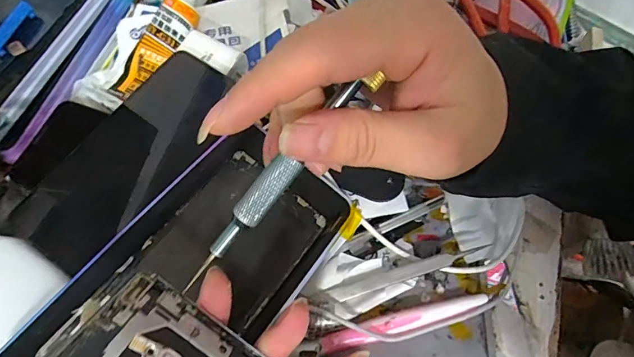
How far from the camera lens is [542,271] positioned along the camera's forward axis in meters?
0.29

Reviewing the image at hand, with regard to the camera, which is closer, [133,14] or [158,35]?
[158,35]

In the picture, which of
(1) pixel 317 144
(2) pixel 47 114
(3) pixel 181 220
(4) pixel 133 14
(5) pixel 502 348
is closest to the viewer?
(1) pixel 317 144

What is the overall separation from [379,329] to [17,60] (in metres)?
0.33

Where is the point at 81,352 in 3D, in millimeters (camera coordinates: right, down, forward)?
(-80, 59, 138)

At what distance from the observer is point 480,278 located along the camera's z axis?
0.28m

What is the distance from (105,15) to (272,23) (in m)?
0.14

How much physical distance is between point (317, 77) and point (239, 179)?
0.420 ft

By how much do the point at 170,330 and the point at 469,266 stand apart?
20.6cm

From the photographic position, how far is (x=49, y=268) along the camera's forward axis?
23.3 cm

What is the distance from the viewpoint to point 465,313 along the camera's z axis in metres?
0.26

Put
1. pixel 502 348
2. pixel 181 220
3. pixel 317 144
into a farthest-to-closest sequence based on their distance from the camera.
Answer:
pixel 502 348 → pixel 181 220 → pixel 317 144

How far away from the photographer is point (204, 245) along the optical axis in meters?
0.24

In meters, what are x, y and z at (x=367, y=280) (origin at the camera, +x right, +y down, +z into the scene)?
(0.034, 0.067, 0.267)

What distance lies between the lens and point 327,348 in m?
0.25

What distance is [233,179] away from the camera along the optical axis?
24.8 cm

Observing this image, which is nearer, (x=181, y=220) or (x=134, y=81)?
(x=181, y=220)

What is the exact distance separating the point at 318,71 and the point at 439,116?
0.05m

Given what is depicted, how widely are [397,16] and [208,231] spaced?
166 mm

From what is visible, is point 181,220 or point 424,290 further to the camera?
point 424,290

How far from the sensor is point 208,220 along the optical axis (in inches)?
9.54

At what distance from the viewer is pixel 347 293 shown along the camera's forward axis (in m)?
0.27

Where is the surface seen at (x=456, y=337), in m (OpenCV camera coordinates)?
(0.091, 0.103, 0.261)
